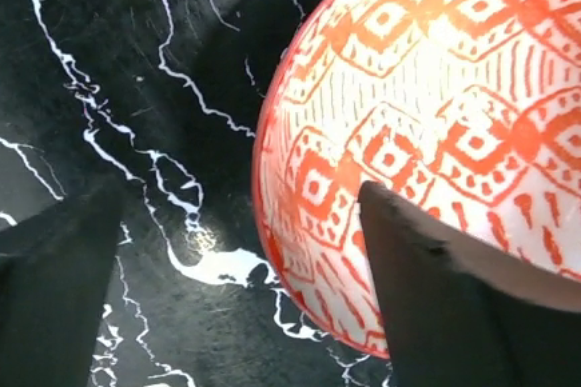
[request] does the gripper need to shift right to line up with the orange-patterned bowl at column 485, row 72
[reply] yes
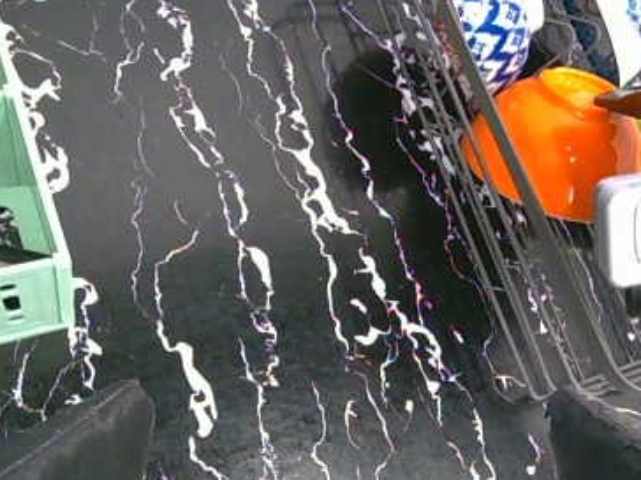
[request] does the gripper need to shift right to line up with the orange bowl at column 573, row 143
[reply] yes
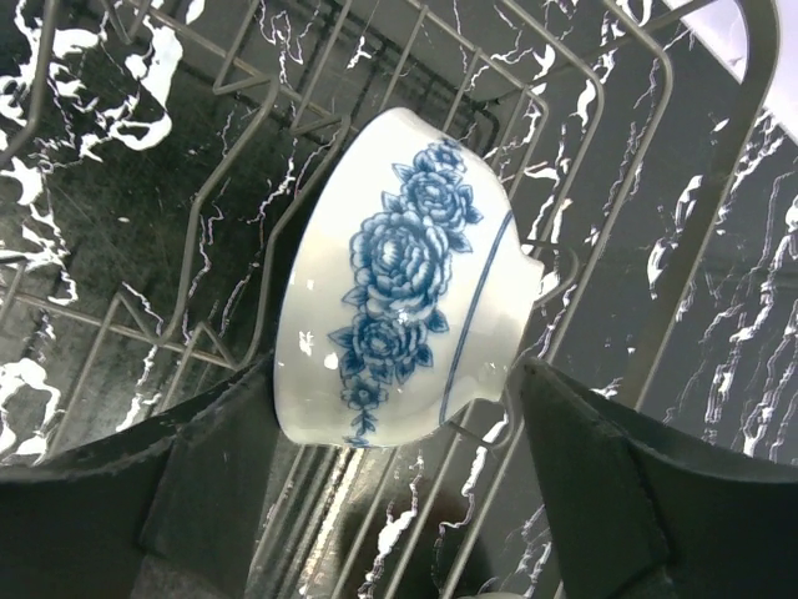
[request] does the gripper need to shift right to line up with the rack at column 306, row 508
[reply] no
